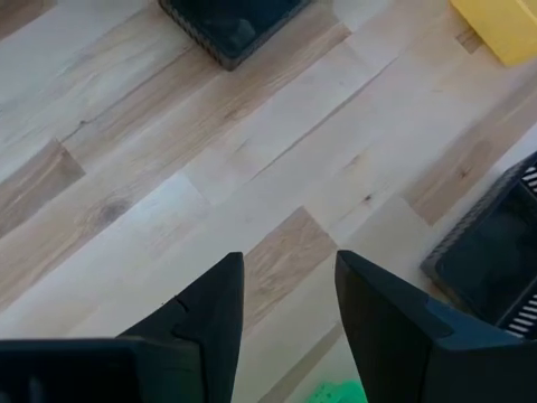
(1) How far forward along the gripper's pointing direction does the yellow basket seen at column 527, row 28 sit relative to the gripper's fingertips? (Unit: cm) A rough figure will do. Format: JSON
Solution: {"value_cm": 24}
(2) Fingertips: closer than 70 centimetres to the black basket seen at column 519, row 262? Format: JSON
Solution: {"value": true}
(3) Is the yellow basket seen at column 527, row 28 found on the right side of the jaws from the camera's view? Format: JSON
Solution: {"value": true}
